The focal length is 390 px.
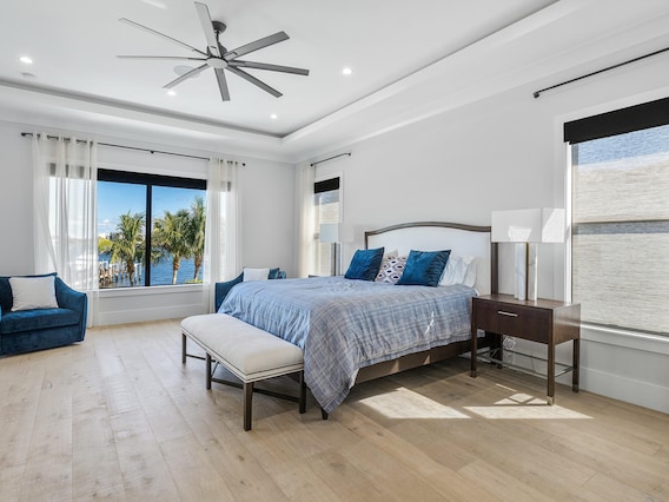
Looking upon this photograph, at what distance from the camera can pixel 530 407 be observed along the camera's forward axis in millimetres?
2806

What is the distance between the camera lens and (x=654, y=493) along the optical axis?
1.85 metres

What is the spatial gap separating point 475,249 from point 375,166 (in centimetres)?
192

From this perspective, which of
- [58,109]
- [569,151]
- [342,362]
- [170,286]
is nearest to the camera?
[342,362]

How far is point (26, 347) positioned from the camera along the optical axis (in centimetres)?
388

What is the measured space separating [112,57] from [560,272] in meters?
4.41

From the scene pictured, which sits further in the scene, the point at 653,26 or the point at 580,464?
the point at 653,26

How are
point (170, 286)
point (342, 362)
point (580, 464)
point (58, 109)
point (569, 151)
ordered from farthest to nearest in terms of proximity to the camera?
point (170, 286)
point (58, 109)
point (569, 151)
point (342, 362)
point (580, 464)

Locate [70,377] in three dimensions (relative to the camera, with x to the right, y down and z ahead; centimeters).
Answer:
(-225, 108, 323)

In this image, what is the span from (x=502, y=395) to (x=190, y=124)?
4.83 m

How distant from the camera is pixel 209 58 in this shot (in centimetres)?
301

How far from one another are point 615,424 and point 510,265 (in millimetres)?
1536

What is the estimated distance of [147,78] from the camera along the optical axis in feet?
12.9

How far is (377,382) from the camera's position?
3.29m

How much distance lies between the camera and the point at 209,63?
3.06 m

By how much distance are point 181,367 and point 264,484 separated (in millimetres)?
2008

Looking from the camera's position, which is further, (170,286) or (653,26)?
(170,286)

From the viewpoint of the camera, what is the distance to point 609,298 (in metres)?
3.12

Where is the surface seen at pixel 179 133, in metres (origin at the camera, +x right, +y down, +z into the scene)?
(-2.18, -1.65, 5.38)

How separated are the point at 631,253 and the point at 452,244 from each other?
5.17ft

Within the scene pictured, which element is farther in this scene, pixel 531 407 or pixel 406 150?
pixel 406 150

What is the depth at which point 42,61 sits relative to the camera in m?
3.58

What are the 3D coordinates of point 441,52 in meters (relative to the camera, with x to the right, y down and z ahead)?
(0.94, -1.75, 3.44)
